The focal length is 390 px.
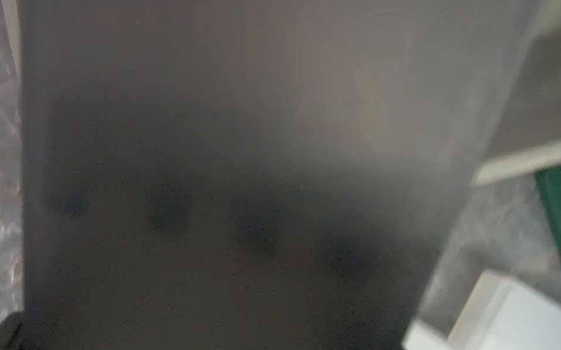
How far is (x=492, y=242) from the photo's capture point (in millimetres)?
298

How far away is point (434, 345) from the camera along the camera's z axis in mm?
284

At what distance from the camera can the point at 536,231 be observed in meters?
0.300

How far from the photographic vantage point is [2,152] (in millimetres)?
244

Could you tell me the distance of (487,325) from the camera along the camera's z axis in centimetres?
28.5

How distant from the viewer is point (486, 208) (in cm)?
29.5

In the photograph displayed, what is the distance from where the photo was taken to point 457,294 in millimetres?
298

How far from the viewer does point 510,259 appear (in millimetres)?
300

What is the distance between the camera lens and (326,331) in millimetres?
71
